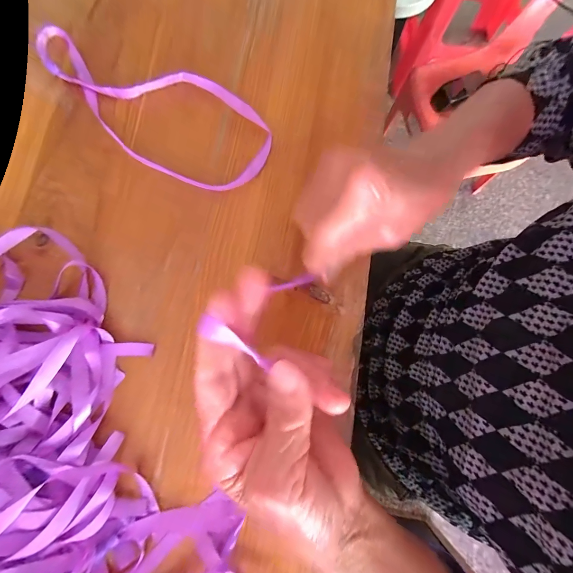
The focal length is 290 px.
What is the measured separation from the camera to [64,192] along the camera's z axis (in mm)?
245

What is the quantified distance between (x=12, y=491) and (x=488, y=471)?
0.301m

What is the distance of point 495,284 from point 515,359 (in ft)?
0.189

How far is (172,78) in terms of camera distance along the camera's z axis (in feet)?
0.863

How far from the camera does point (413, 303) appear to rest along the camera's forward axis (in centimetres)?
30.1

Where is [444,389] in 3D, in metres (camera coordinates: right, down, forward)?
(0.132, 0.086, 0.239)

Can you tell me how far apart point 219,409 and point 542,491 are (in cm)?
18.8

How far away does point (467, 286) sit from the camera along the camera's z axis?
0.816 ft

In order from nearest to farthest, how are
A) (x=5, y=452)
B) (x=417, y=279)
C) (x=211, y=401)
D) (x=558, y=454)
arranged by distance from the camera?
(x=211, y=401), (x=558, y=454), (x=5, y=452), (x=417, y=279)

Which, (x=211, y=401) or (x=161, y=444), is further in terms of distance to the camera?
(x=161, y=444)

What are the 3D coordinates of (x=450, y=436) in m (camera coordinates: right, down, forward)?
(0.129, 0.117, 0.225)

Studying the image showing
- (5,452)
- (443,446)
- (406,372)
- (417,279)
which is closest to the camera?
(5,452)

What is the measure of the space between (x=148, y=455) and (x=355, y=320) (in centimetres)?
18.6

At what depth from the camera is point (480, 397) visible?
204 millimetres

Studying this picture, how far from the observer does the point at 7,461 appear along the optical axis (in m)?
0.179

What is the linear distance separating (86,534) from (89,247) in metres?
0.201

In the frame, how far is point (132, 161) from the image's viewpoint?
0.819ft

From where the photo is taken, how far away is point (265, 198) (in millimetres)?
255

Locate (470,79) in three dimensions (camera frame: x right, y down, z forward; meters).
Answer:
(0.451, -0.506, 0.701)

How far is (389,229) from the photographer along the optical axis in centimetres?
17.8

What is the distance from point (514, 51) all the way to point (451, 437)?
1025 mm

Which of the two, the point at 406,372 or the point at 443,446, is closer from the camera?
the point at 443,446

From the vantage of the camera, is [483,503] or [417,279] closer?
[483,503]
